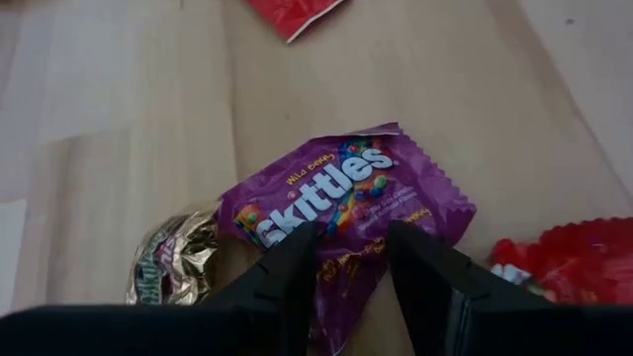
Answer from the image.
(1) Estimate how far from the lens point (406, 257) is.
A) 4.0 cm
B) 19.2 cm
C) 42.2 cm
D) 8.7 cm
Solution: D) 8.7 cm
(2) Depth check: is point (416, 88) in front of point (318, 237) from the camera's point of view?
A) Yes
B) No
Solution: B) No
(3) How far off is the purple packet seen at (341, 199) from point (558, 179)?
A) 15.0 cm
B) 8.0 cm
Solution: B) 8.0 cm
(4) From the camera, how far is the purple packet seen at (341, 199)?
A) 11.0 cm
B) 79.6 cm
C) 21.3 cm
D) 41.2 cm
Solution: A) 11.0 cm
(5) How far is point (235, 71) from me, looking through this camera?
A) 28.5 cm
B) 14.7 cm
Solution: B) 14.7 cm
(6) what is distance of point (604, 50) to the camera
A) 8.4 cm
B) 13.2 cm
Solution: B) 13.2 cm
